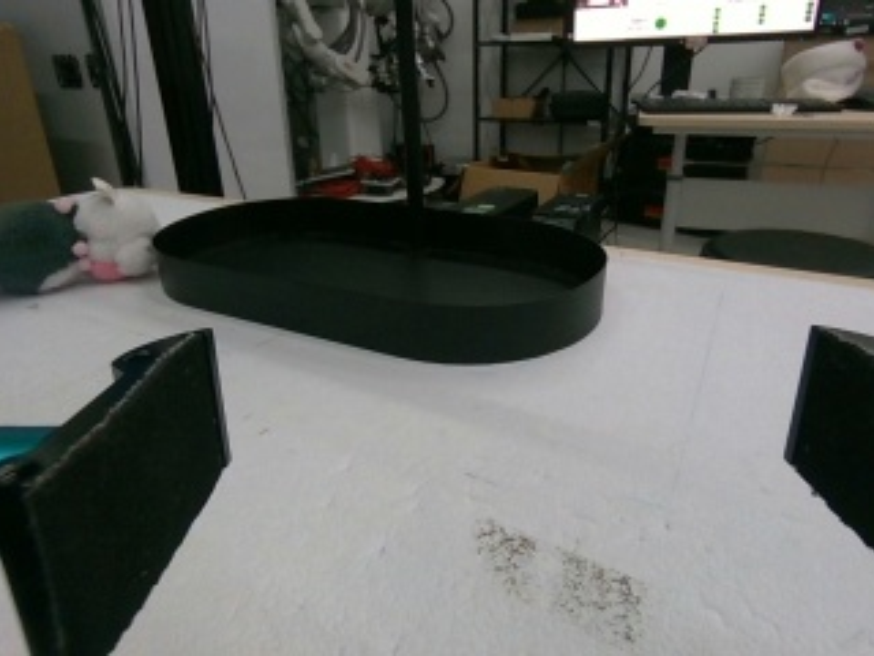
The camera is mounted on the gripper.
Drawing a vertical line through the plush toy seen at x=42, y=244, how many of the dark speckled stain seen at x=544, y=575 and the plush toy lie strictly to its left in the picture: none or one?
A: none
B: one
Answer:
A
Numbering the items starting from the image's right edge, which gets number 1, the dark speckled stain or the plush toy?
A: the plush toy
B: the dark speckled stain
Answer:
B
Towing the dark speckled stain and the plush toy away from the lens together, is the plush toy the trailing one?
A: no
B: yes
Answer:
A
